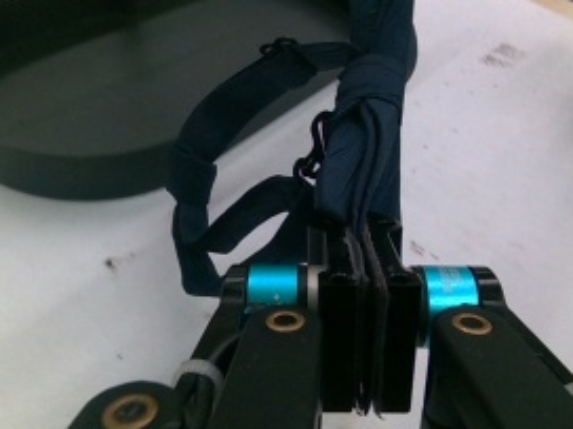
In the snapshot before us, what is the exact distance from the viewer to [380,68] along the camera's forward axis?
116 mm

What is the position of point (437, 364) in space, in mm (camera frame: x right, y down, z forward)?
(24, 24, 71)

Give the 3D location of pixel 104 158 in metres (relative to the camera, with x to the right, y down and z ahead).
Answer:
(-0.080, -0.024, 0.204)

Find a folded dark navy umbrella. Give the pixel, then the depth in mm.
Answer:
(365,133), 109 mm

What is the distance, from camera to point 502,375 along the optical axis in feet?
0.19

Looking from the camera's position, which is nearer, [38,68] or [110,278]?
[110,278]

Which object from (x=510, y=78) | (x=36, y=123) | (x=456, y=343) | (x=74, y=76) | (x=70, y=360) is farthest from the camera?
(x=510, y=78)

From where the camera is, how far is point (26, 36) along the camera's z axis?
28.8 cm

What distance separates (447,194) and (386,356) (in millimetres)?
196

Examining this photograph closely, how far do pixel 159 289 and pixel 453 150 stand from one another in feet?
0.65

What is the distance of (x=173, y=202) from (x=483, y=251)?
0.16 metres

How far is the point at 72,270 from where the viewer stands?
0.20m

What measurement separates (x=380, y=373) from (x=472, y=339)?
0.02 m

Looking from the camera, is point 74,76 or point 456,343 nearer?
point 456,343

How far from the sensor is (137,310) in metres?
0.19

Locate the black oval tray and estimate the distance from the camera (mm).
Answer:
(72, 91), 273 mm

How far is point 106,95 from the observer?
0.903 feet

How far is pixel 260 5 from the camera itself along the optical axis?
0.37 meters

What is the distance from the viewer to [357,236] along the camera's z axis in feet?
0.33
